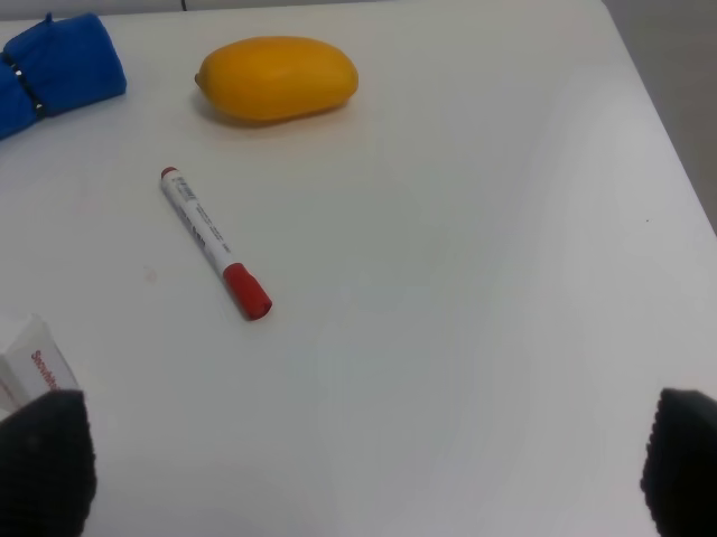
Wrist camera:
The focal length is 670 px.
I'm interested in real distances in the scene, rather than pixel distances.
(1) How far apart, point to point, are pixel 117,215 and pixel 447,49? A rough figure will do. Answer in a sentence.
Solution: It comes to 31 cm.
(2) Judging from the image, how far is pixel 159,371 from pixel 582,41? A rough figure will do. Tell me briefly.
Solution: About 45 cm.
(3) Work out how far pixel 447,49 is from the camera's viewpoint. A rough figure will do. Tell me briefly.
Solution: 59 cm, roughly.
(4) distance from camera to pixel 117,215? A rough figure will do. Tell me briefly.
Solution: About 49 cm from the camera.
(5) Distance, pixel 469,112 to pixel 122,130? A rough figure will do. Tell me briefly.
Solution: Roughly 28 cm in a straight line.
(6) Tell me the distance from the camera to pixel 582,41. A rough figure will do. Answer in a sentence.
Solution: That's 59 cm.
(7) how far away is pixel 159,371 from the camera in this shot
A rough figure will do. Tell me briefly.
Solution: Maybe 41 cm.
